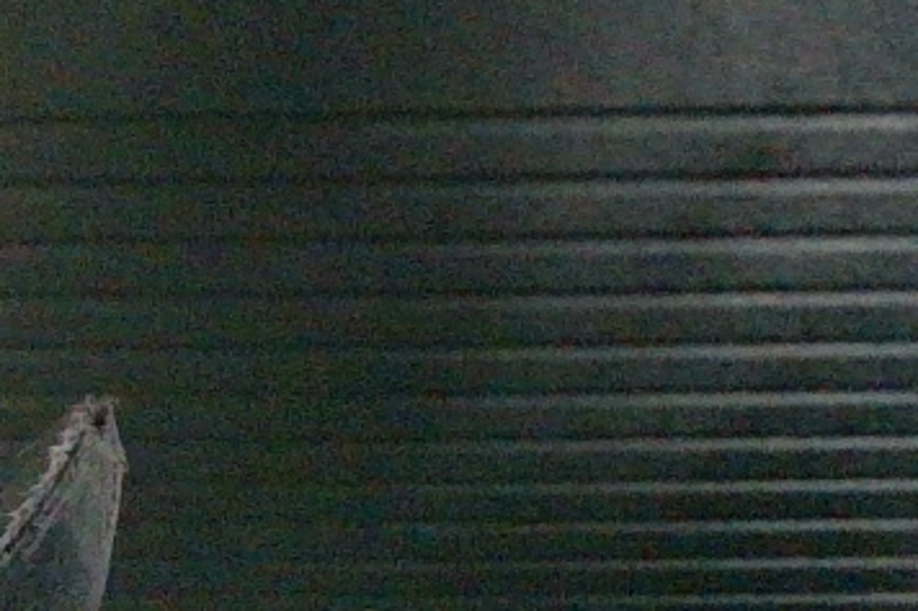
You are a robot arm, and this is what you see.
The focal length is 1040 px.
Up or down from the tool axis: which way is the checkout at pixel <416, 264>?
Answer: Move the gripper down.
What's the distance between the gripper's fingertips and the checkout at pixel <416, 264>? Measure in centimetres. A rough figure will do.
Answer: That's about 23 centimetres.
